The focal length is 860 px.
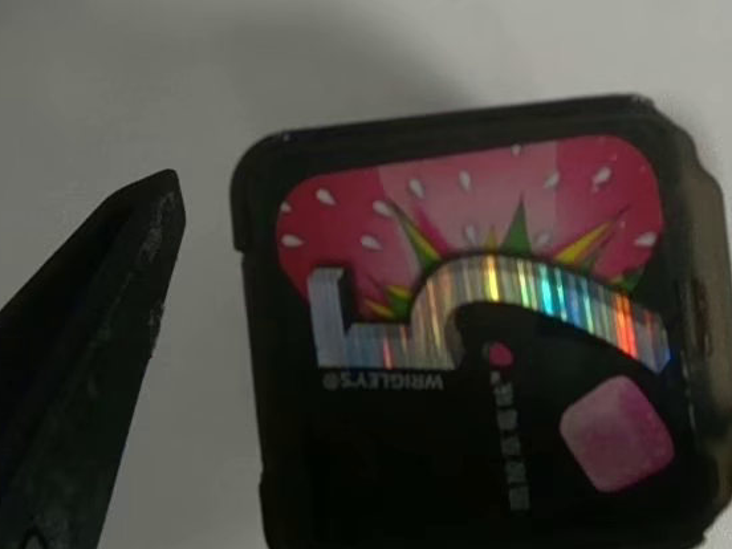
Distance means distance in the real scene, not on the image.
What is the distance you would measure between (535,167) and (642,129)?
11 mm

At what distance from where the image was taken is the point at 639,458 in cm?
8.0

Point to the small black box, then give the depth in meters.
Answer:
(486, 345), 0.082 meters

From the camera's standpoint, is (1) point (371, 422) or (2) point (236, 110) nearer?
(1) point (371, 422)

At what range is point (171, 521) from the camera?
0.171 m

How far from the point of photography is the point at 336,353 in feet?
0.278

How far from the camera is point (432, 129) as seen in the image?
8.3 cm

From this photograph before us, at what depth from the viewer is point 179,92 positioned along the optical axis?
0.557ft

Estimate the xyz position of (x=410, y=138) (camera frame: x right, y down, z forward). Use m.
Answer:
(0.005, -0.013, 0.083)

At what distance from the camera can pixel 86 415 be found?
90 mm

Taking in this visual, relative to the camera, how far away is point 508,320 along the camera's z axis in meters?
0.082

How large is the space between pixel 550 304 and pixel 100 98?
121mm

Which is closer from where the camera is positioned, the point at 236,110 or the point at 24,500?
the point at 24,500

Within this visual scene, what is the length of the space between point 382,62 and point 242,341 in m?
0.061

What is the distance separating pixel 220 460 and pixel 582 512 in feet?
0.333

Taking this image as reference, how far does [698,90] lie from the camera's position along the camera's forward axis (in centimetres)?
15.8

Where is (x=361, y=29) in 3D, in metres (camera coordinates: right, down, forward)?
(-0.001, -0.048, 0.166)

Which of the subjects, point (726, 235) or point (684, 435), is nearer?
point (684, 435)
